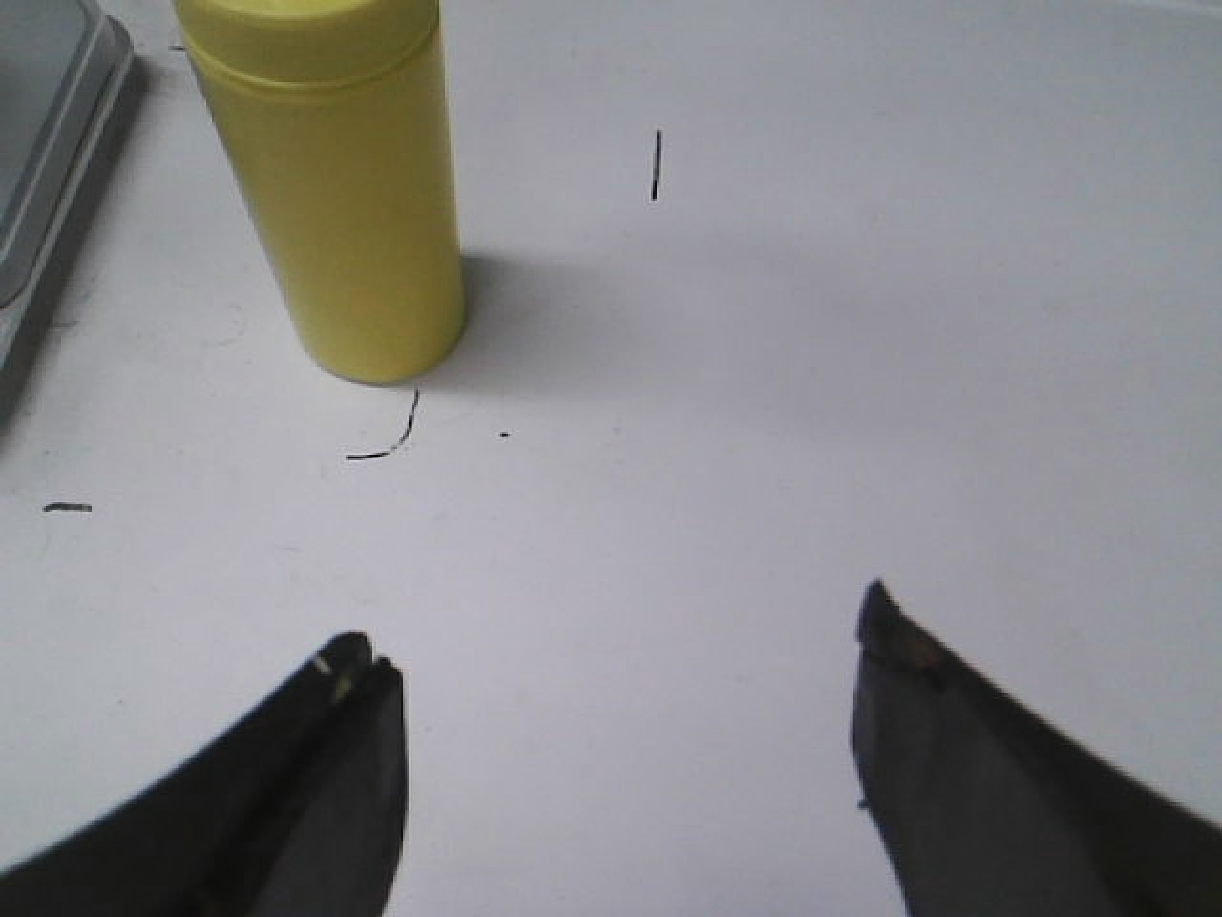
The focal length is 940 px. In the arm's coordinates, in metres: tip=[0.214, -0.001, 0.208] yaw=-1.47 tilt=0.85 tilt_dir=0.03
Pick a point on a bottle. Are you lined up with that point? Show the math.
Bottle: at (325, 90)
Spot straight below the gripper: (585, 839)
Error right in the image ~ -0.064 m
Error up in the image ~ 0.150 m
Image right, in the arm's axes = (cos(yaw), sin(yaw)) = (cos(-1.47), sin(-1.47)) = (0.101, -0.995)
Image up, in the arm's axes = (-sin(yaw), cos(yaw)) = (0.995, 0.101)
Move = error right * image right + error up * image up = -0.064 * (0.101, -0.995) + 0.150 * (0.995, 0.101) = (0.143, 0.079) m
Target = tip + move = (0.214, -0.001) + (0.143, 0.079) = (0.357, 0.078) m
Distance to move = sqrt(0.143**2 + 0.079**2) = 0.163 m
Lined up (within 0.02 m)? 0.163 >= 0.02, so no
